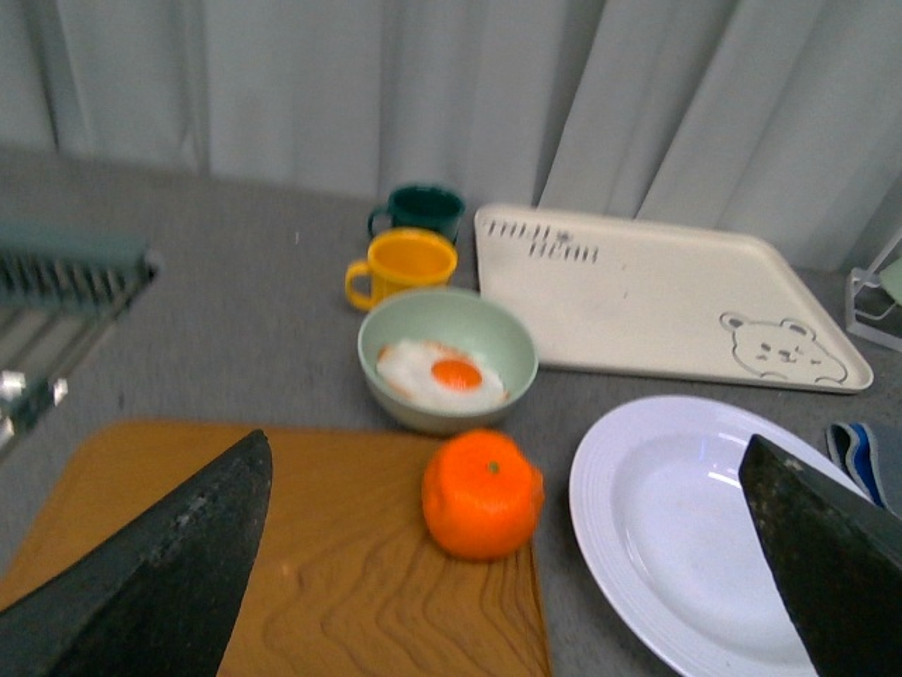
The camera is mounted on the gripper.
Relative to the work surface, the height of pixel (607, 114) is 6 inches.
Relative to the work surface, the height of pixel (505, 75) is 7 inches.
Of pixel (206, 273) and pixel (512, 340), pixel (206, 273) is lower.
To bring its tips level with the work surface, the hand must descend 10 inches.
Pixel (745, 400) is 0 inches above the work surface.
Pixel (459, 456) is 3 inches above the work surface.
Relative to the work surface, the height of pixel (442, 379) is 1 inch.
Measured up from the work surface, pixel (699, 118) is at 6 inches.
